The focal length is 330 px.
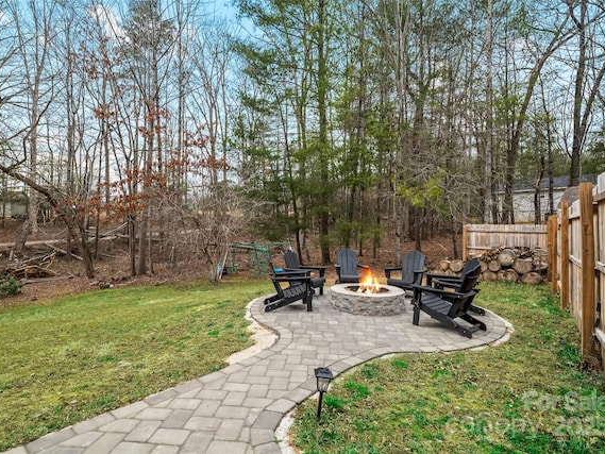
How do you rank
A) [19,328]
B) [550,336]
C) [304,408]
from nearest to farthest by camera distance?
[304,408]
[550,336]
[19,328]

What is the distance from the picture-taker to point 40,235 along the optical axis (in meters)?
15.3

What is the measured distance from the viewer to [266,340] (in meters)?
3.69

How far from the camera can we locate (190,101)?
43.8 feet

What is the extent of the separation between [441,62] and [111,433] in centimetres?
1309

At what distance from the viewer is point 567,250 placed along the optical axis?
4.62 metres

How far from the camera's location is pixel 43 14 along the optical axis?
9.67 meters

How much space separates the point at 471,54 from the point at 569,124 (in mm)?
4942

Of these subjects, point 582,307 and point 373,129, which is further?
point 373,129

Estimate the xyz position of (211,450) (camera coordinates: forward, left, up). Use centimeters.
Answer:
(182, 51, -124)

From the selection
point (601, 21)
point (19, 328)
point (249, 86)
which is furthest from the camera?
point (249, 86)

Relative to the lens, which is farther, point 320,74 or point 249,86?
point 249,86

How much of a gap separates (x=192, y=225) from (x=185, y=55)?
704 centimetres

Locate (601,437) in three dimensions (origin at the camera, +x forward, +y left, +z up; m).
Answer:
(1.98, -1.74, -1.23)

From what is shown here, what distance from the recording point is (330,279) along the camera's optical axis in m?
9.30

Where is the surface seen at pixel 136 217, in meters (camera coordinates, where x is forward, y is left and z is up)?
(10.84, 5.52, 0.31)

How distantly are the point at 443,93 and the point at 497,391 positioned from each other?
34.8 ft

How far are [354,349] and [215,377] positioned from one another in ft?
4.69

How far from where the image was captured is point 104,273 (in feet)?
38.3

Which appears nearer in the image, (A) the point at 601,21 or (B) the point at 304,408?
(B) the point at 304,408

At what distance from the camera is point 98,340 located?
4.16 meters

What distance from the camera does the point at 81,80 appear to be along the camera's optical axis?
34.6 ft

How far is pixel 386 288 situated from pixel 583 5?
891cm
